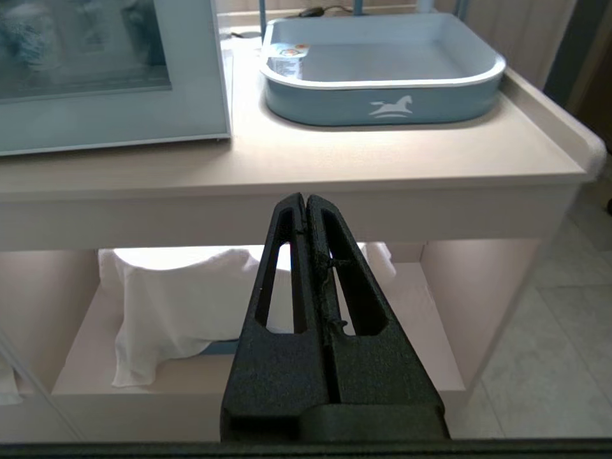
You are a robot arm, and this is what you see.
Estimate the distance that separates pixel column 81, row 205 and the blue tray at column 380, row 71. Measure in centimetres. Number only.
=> 53.1
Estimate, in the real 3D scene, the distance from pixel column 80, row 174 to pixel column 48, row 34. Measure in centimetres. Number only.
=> 15.4
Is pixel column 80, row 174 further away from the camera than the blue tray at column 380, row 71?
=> no
